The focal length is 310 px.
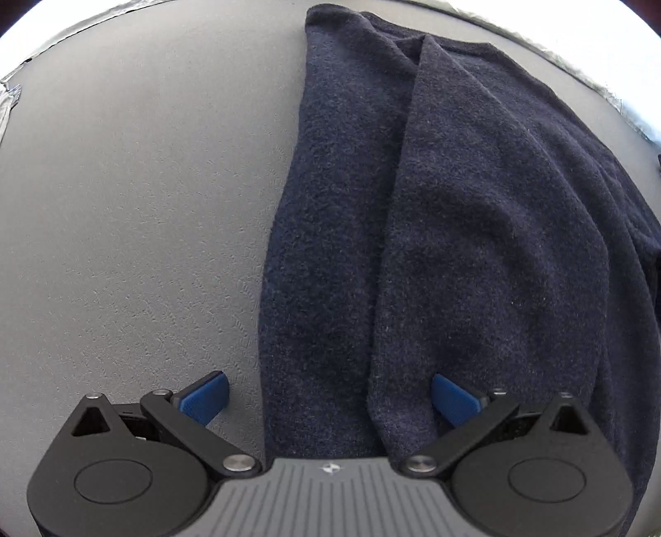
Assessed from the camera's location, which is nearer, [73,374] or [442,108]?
[73,374]

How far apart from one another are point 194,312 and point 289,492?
5.04 inches

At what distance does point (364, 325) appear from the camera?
0.136 meters

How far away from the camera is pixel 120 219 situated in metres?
0.166

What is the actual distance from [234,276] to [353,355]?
8.0cm

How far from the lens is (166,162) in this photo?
0.582 ft

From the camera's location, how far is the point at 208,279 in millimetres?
162

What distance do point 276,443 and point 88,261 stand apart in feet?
0.545

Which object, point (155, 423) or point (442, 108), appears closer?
point (155, 423)

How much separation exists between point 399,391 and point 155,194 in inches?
7.38

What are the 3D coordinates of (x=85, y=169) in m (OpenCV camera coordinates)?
(-0.196, -0.106, 0.173)

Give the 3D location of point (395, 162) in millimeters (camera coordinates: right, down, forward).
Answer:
(37, -78, 160)

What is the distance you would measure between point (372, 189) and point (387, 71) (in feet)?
0.359

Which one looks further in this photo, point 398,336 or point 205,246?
point 205,246

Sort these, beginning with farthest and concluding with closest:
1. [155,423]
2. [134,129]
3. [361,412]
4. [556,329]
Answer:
1. [134,129]
2. [556,329]
3. [361,412]
4. [155,423]

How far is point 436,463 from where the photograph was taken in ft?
0.198

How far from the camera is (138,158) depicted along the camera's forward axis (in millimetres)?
177

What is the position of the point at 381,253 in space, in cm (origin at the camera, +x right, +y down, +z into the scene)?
(2.5, -2.3, 14.6)

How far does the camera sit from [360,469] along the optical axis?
60 millimetres

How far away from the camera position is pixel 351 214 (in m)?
0.143

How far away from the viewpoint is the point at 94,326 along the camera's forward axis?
14.9 cm

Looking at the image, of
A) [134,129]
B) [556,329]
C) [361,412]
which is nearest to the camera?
[361,412]

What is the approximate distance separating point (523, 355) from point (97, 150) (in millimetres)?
342
